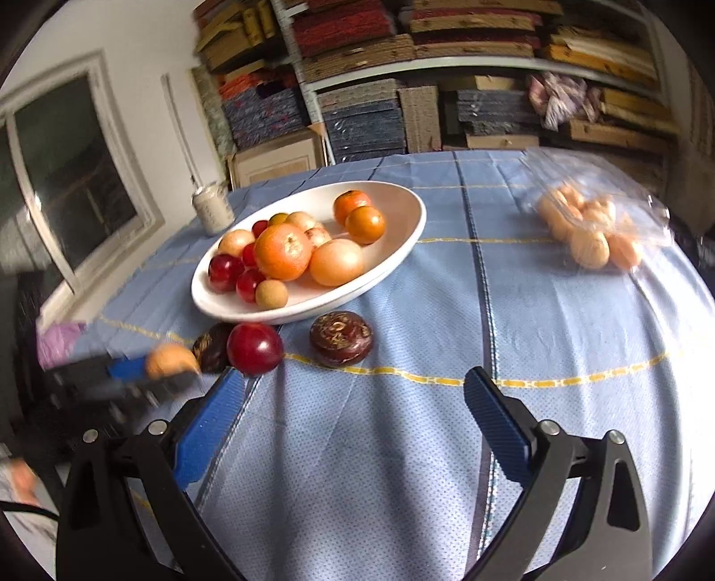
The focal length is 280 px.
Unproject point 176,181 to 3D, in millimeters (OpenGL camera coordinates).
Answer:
(-959, 611, -1172)

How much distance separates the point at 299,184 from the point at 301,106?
988 mm

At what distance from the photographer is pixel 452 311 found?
7.54 inches

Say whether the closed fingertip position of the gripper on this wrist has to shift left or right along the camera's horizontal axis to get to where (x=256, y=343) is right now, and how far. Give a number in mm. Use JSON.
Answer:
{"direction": "left", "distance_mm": 65}

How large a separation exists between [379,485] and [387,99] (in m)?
1.361

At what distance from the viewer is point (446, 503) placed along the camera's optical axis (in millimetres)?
98

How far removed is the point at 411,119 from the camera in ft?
3.513

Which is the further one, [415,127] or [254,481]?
[415,127]

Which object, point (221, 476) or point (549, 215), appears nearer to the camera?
point (221, 476)

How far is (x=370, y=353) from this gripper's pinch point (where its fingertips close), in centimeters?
5.3

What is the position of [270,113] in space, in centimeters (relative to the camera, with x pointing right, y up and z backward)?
(-46.9, 102.1, -125.8)

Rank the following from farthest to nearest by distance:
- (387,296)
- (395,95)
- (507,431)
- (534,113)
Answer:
(395,95) → (534,113) → (387,296) → (507,431)

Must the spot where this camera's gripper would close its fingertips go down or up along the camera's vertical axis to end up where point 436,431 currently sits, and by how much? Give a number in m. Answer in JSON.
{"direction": "down", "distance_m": 0.037}

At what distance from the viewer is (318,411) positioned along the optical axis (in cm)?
15.6

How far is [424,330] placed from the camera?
0.186 meters

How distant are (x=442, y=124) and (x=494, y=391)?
138.4 cm

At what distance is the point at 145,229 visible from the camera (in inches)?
43.32

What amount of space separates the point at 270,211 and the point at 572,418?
39.8cm

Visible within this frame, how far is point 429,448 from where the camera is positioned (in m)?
0.123

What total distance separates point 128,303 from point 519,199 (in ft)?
2.087

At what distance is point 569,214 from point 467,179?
26.0 cm

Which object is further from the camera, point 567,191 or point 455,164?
point 455,164

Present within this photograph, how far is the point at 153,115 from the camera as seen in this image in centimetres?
91.6

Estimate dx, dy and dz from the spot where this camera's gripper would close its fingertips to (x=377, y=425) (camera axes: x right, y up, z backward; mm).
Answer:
(12, -37, -12)

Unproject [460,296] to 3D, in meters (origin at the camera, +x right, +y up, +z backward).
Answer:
(0.083, -0.002, -0.201)

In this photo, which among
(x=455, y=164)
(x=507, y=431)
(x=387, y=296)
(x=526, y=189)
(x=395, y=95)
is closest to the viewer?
(x=507, y=431)

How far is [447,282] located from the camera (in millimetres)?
216
